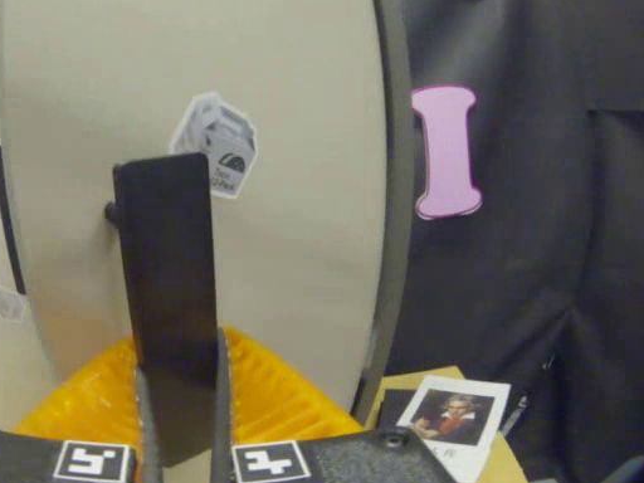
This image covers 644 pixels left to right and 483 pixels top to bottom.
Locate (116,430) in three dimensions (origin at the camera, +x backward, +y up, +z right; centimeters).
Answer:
(-8.4, -5.8, -4.6)

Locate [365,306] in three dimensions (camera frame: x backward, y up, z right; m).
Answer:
(-0.336, -0.061, 0.038)

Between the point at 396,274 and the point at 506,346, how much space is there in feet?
3.239

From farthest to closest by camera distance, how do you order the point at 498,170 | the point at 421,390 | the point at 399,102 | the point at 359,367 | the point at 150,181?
the point at 498,170 > the point at 421,390 > the point at 359,367 > the point at 399,102 > the point at 150,181

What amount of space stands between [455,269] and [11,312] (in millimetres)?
935

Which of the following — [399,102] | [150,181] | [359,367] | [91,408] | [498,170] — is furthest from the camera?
[498,170]

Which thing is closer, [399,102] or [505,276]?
[399,102]

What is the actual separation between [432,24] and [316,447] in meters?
0.966

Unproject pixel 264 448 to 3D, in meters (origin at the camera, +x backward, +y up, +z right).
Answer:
(-0.081, -0.053, -0.008)

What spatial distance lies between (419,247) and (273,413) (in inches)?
35.33

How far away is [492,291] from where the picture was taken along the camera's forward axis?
3.375 ft

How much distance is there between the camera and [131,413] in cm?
9.3

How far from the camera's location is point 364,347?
363 mm

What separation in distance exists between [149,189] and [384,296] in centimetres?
26.0

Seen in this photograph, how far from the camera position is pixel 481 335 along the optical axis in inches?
42.53

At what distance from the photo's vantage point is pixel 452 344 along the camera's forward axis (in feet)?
3.541

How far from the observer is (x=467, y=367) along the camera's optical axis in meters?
1.124

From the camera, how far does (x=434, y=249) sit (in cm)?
96.9

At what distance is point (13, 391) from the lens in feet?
1.219

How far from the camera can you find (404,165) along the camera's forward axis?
0.300m

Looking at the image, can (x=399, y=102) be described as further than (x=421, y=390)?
No

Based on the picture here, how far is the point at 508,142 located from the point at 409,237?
734mm
